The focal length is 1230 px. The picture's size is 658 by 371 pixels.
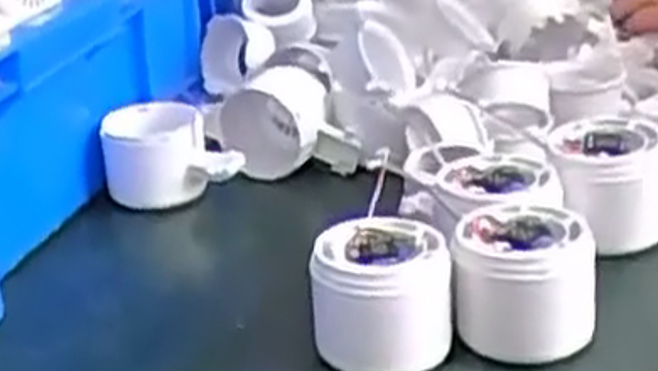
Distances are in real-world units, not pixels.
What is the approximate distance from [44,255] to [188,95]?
0.727ft

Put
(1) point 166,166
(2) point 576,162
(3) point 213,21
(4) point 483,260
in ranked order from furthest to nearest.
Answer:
1. (3) point 213,21
2. (1) point 166,166
3. (2) point 576,162
4. (4) point 483,260

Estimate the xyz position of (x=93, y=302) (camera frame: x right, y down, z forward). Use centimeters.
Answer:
(-11.4, 5.7, 59.7)

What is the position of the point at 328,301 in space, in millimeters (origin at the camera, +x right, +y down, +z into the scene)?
(-1, 47, 512)

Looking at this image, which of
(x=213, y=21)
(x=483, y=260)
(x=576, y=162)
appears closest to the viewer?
(x=483, y=260)

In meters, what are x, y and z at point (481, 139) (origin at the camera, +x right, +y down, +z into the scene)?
(0.082, -0.025, 0.677)

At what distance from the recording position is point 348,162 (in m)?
0.73

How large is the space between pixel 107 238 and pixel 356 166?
0.15 meters

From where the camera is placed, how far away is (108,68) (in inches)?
28.02

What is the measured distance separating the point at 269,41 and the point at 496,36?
0.15 meters

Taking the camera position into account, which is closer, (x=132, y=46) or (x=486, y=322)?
(x=486, y=322)

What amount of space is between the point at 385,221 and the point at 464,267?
0.04 m

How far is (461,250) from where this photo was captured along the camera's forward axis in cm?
51.9

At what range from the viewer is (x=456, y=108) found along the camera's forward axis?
2.166 ft

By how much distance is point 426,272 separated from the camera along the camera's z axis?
0.51 m

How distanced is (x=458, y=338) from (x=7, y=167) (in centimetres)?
33.5

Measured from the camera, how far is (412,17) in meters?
0.80

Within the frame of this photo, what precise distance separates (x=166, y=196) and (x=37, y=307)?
14.0 centimetres

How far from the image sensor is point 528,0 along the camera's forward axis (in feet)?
2.80

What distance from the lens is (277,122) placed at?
730 millimetres

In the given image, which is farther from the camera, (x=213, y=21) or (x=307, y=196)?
(x=213, y=21)

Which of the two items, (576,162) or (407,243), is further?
(576,162)

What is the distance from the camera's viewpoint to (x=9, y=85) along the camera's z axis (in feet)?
1.92
